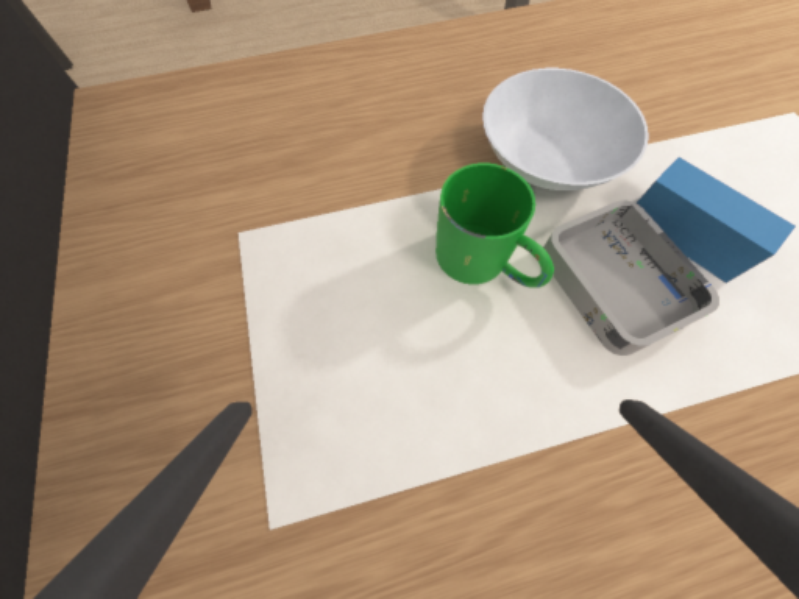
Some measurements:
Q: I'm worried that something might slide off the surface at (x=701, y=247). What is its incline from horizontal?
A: 90 deg
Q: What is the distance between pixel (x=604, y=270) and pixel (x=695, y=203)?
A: 9.3 cm
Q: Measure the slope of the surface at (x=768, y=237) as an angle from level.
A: 0 deg
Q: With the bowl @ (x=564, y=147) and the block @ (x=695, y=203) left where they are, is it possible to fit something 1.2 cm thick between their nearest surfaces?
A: Yes
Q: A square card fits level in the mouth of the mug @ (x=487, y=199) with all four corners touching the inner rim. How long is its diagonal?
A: 7.2 cm
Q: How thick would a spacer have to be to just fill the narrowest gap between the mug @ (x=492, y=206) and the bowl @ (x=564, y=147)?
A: 4.0 cm
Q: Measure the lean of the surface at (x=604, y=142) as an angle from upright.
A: 47 deg
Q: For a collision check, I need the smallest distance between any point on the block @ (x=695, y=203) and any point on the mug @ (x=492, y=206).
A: 13.5 cm
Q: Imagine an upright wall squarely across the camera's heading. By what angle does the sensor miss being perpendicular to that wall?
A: 24 deg
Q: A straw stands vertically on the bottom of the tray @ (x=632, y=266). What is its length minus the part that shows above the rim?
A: 2.3 cm
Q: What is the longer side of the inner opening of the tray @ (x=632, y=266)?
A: 11.7 cm
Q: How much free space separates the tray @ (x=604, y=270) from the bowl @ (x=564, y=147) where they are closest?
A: 2.1 cm
